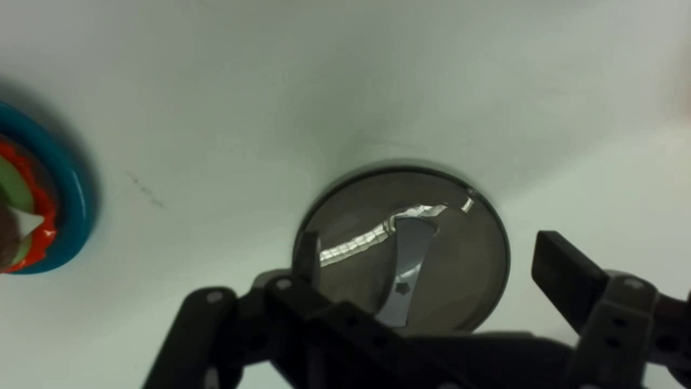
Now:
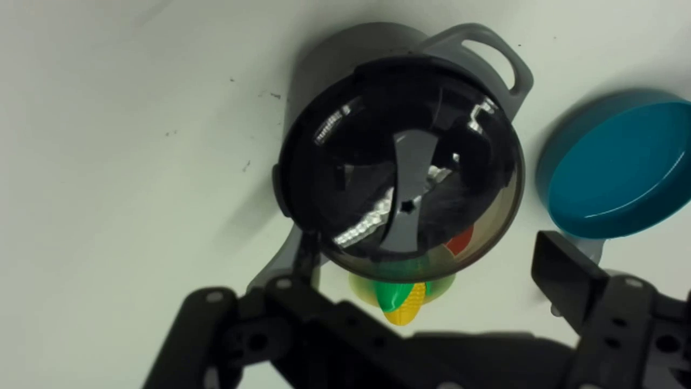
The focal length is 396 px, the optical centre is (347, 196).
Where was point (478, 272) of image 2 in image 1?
out of view
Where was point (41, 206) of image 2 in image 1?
out of view
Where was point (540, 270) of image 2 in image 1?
on the gripper
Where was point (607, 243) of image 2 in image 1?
out of view
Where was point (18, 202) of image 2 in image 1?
out of view
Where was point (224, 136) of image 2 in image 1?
out of view
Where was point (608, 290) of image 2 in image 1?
on the gripper
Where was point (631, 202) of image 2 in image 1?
out of view
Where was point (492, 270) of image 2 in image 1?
out of view
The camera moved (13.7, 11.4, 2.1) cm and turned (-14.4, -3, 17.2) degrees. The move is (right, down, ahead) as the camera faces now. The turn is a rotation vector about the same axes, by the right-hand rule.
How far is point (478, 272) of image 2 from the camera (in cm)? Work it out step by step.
Same point in image 1: out of view, so can't triangulate
Depth by eye ≈ 37.5 cm
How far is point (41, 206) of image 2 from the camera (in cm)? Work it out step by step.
Same point in image 1: out of view, so can't triangulate
Depth by eye ≈ 29.0 cm
